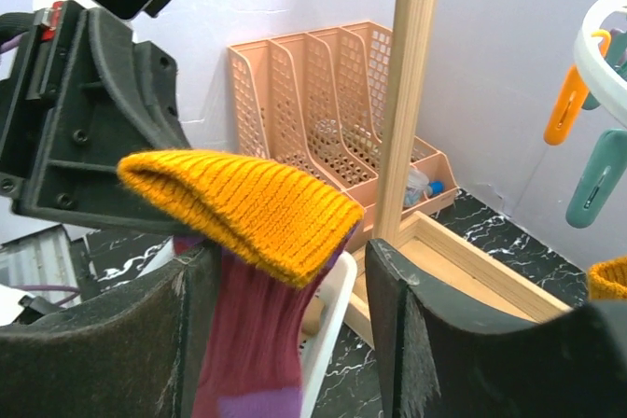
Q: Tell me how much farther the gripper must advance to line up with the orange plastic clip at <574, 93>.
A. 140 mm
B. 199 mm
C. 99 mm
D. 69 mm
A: A
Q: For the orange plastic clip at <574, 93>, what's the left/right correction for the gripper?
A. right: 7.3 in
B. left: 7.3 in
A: A
